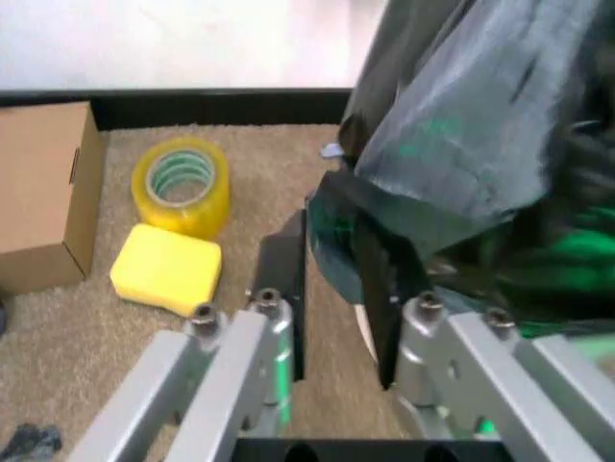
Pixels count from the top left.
camera-to-surface at 213,20 distance (cm)	42.3
the surface at 342,320 z distance from camera (cm)	37.1
the surface at 61,220 depth (from camera) (cm)	33.1
the surface at 143,278 z-depth (cm)	34.0
viewer distance to the surface at 20,151 (cm)	36.5
